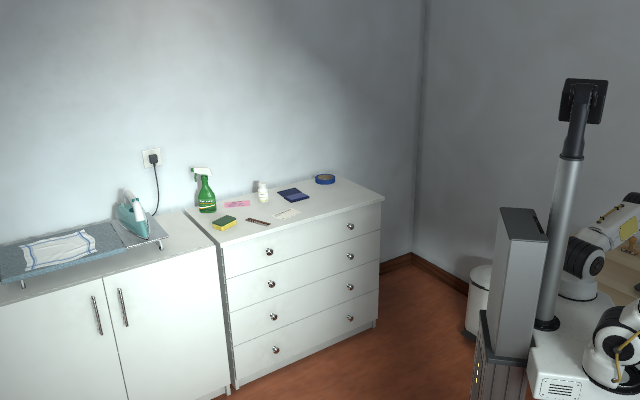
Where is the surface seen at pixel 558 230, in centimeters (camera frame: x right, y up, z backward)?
(57.5, -7.4, -119.8)

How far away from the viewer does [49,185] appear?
2086 millimetres

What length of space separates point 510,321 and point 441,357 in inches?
58.56

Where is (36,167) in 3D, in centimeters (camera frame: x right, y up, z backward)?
(-116.3, 13.3, -203.8)

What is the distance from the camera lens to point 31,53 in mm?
1907

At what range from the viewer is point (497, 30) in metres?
2.54

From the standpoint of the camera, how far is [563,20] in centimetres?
224.4

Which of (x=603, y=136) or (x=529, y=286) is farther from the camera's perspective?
(x=603, y=136)

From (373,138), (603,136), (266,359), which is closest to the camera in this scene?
(603,136)

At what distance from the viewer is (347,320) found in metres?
2.69

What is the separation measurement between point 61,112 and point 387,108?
1757 millimetres

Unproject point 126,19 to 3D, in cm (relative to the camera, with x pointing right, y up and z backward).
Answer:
(-80.0, 74.6, -205.3)

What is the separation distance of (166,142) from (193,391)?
1.14 metres

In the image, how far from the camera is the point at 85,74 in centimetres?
203.2

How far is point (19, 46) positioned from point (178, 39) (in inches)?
24.16

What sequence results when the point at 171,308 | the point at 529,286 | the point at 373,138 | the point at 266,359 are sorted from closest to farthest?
the point at 529,286 < the point at 171,308 < the point at 266,359 < the point at 373,138

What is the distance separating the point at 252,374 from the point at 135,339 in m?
0.69

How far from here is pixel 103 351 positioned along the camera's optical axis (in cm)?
194.4

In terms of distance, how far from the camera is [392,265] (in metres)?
3.42

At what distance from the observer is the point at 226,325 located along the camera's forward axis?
2.32m

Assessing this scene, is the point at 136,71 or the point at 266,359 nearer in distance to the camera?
the point at 136,71

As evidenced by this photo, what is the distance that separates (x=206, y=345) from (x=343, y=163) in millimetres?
1293

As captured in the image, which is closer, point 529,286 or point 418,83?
point 529,286
